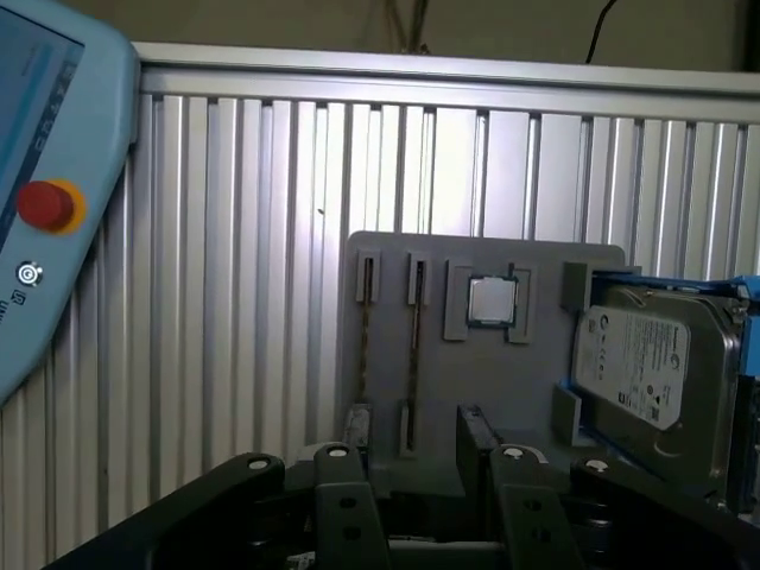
Query: If the red button at (48,206) had been mistakenly moved to exactly where the grey hard drive is, which way would it need to go back in the image, left or right?
Result: Left.
Query: Which edge should a side-to-side scan start from, right or left, if the square silver processor chip at (493,301) is meant to come after the grey hard drive?
Result: Right.
Query: If the gripper drifted off the red button at (48,206) and ended up over the square silver processor chip at (493,301), which way did it drift, right or left?
Result: Right.
Query: If this image were projected onto a see-through screen, is the grey holder tray at (546,393) on the left or right for viewers on the projector's side?
Result: Right.
